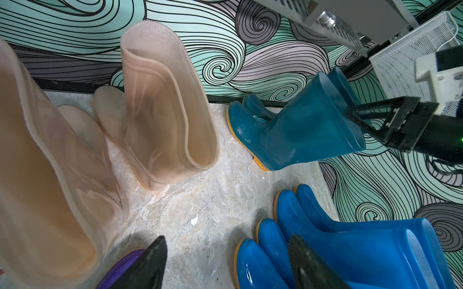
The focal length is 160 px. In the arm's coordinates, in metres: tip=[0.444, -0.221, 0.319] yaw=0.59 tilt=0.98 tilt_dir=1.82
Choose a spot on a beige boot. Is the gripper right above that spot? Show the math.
Beige boot: pixel (163, 98)
Spot straight below the gripper: (163, 231)
Error right in the image ≈ -0.049 m
Error up in the image ≈ 0.122 m
Image right, in the arm's axes = (cos(yaw), sin(yaw)) = (cos(0.59), sin(0.59)) = (0.831, 0.556)
Image up, in the arm's axes = (-sin(yaw), cos(yaw)) = (-0.556, 0.831)
Move = error right * image right + error up * image up = -0.049 * (0.831, 0.556) + 0.122 * (-0.556, 0.831) = (-0.109, 0.074) m
Target = tip + move = (0.444, -0.221) + (-0.109, 0.074) = (0.335, -0.147) m
Distance to move = sqrt((-0.109)^2 + 0.074^2) = 0.132 m
Lined up (within 0.02 m)? 0.132 >= 0.02, so no
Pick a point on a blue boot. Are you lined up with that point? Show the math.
Blue boot: pixel (309, 134)
Spot straight below the gripper: (163, 231)
Error right in the image ≈ 0.254 m
Error up in the image ≈ 0.183 m
Image right, in the arm's axes = (cos(yaw), sin(yaw)) = (cos(0.59), sin(0.59)) = (0.831, 0.556)
Image up, in the arm's axes = (-sin(yaw), cos(yaw)) = (-0.556, 0.831)
Move = error right * image right + error up * image up = 0.254 * (0.831, 0.556) + 0.183 * (-0.556, 0.831) = (0.109, 0.293) m
Target = tip + move = (0.444, -0.221) + (0.109, 0.293) = (0.553, 0.072) m
Distance to move = sqrt(0.109^2 + 0.293^2) = 0.313 m
Lined up (within 0.02 m)? 0.313 >= 0.02, so no
